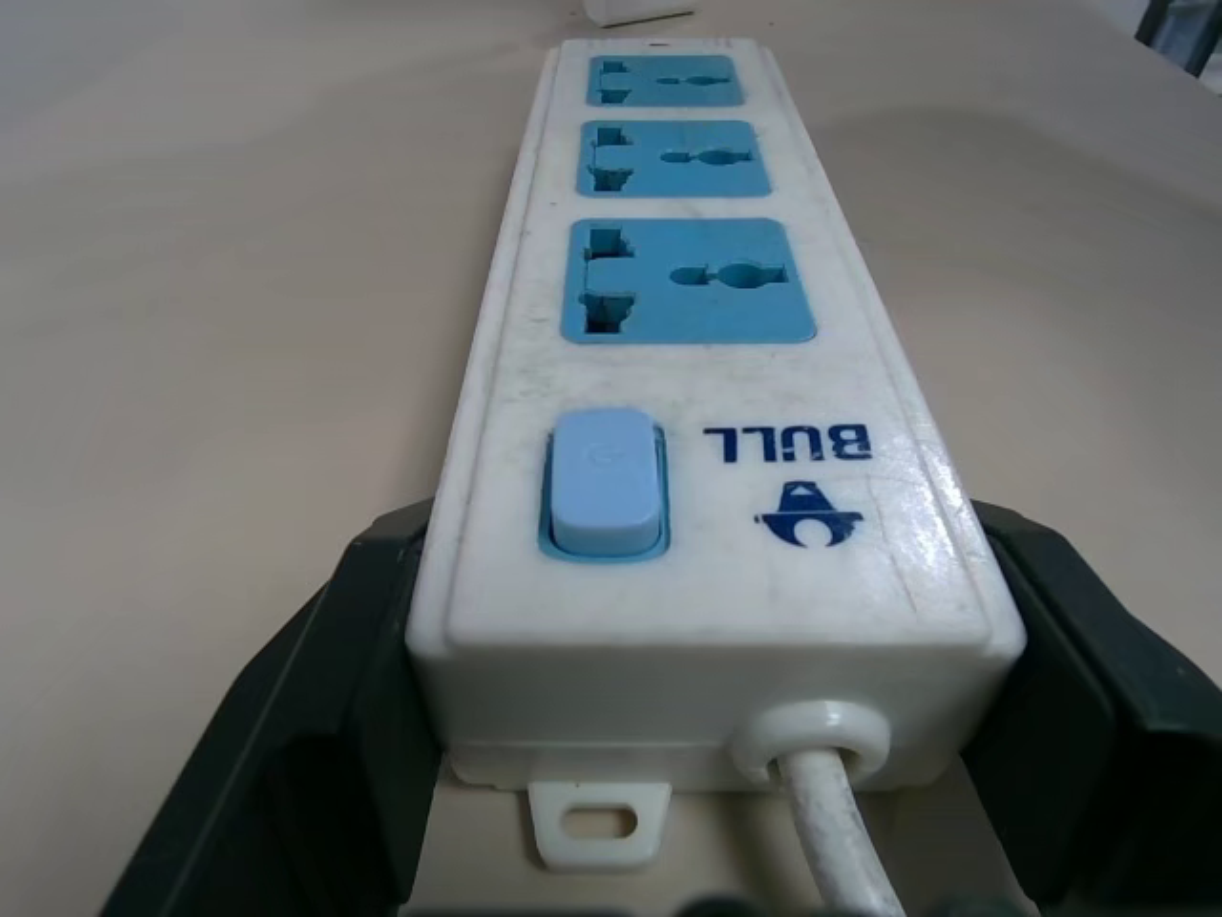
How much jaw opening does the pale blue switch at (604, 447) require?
Around 0.011 metres.
